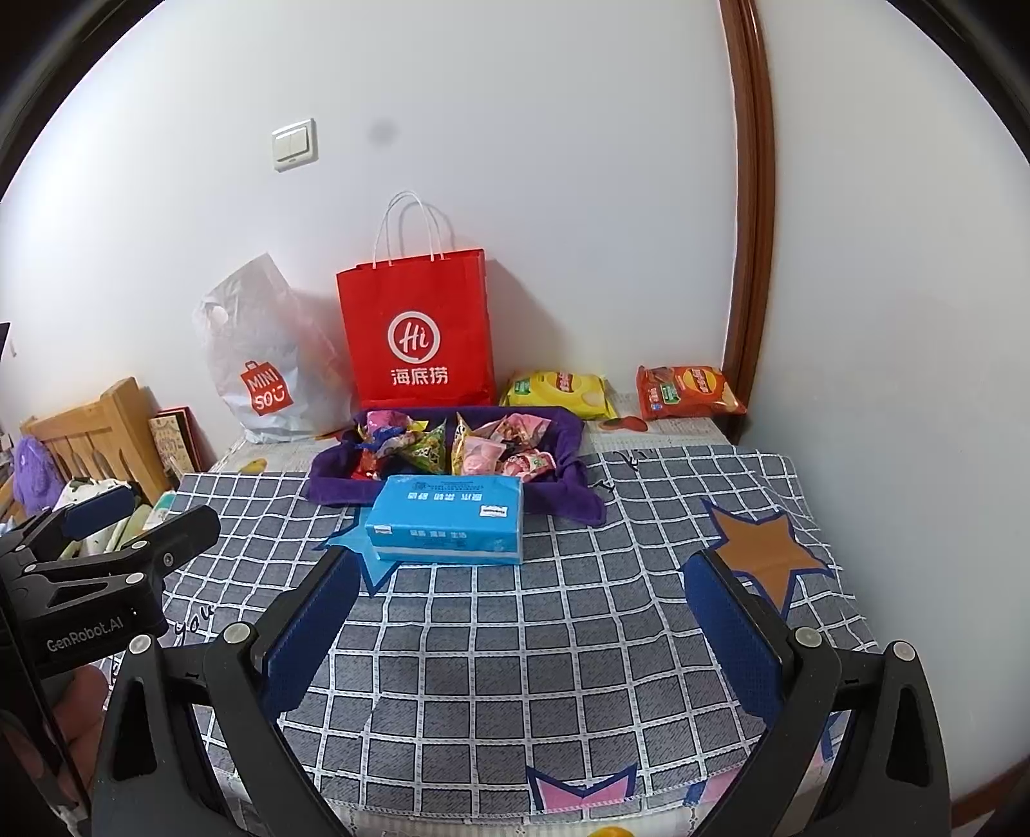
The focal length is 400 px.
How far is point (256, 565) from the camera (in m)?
0.371
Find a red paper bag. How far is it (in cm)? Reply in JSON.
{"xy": [416, 320], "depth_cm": 56.3}
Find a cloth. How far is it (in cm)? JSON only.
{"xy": [559, 492], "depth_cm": 44.3}
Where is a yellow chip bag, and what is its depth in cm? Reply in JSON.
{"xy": [580, 393], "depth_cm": 65.4}
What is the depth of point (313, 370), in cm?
57.6
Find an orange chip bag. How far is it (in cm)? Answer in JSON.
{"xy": [670, 391], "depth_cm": 65.5}
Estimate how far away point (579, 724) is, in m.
0.243
